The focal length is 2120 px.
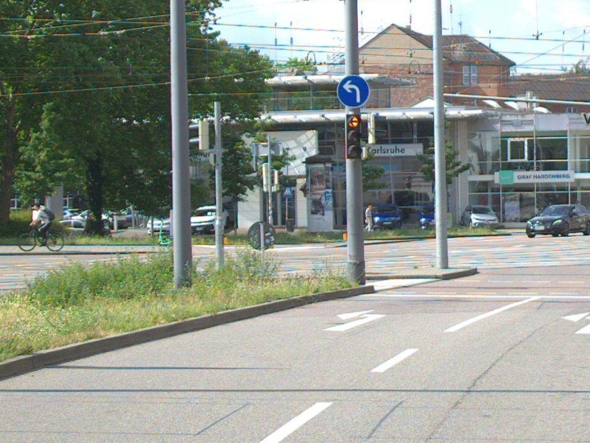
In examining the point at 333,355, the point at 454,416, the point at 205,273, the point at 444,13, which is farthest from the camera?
the point at 444,13

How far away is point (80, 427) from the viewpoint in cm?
1418

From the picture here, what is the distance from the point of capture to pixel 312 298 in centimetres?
3072

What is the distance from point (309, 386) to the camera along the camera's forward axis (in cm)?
1715

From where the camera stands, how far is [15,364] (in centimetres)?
1817

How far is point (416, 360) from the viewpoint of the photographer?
772 inches

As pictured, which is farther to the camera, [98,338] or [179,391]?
[98,338]

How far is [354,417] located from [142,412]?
1.52 meters

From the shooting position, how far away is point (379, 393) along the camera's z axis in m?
16.6

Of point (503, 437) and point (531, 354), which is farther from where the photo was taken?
point (531, 354)

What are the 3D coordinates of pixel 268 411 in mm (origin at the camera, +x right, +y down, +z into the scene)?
(-188, 1350, 15240)

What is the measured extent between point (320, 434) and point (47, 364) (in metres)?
5.62

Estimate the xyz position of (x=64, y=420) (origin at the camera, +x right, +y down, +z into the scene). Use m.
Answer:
(-1.58, 1.35, 14.61)

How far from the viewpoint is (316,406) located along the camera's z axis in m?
15.7

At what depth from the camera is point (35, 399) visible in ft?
52.4

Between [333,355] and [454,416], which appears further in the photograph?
[333,355]

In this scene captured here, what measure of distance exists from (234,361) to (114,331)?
2696 mm

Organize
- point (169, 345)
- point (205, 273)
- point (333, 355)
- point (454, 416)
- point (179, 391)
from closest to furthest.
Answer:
point (454, 416) < point (179, 391) < point (333, 355) < point (169, 345) < point (205, 273)

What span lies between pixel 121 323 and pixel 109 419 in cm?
827

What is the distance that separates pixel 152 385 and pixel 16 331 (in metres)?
5.26

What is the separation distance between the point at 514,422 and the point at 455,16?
1255 inches

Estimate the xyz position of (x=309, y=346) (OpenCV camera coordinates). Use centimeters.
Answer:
(15, 128, 2198)

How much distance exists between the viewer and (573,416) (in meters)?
15.0
